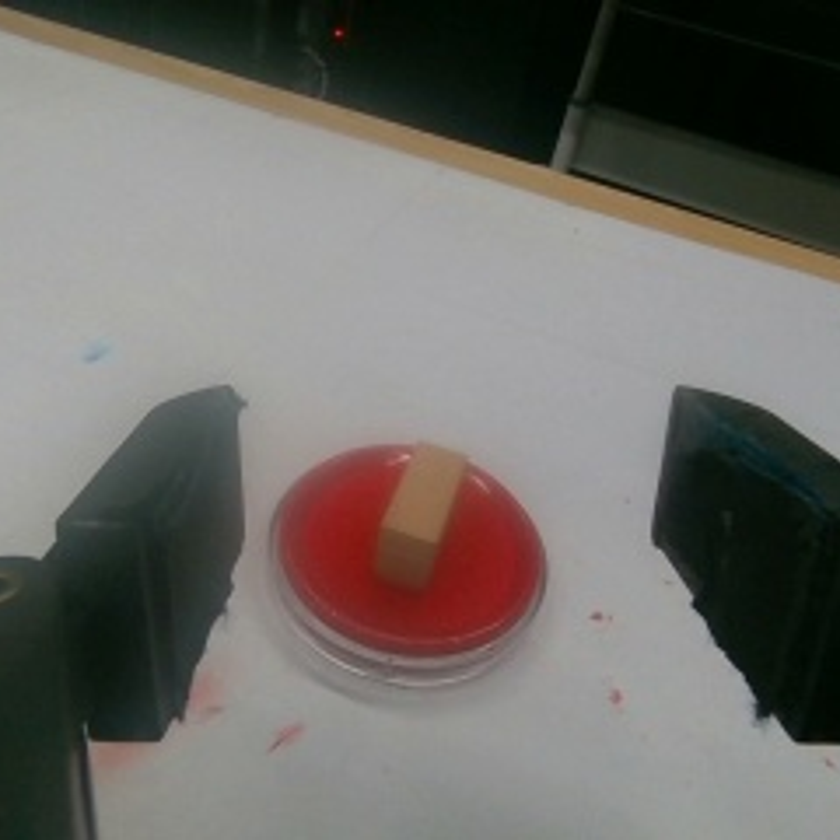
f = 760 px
What's the small tan wooden block's width?
(A) 2.7 cm
(B) 1.5 cm
-> B
Need to know how long the small tan wooden block is before moving on.
(A) 2.6 cm
(B) 3.9 cm
-> B
